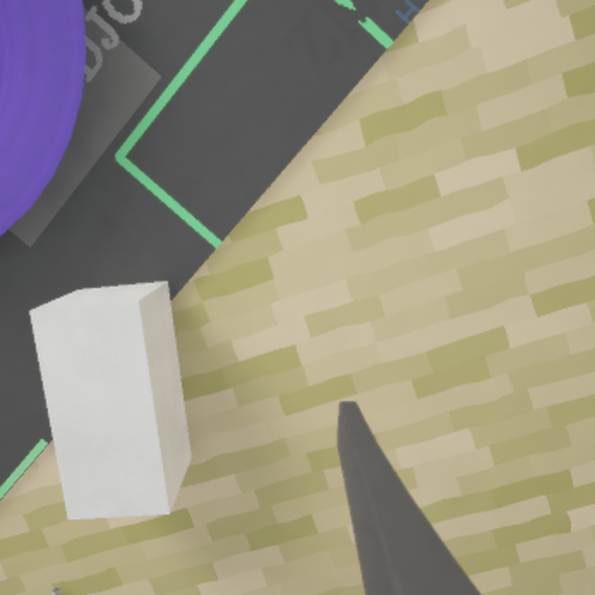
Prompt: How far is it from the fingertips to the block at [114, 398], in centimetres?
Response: approx. 6.5cm

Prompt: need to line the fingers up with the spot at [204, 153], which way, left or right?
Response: right

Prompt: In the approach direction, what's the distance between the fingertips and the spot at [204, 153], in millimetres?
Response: approx. 119mm

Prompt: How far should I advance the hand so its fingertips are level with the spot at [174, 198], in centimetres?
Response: approx. 11.5cm

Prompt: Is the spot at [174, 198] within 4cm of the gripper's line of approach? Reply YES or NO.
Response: YES

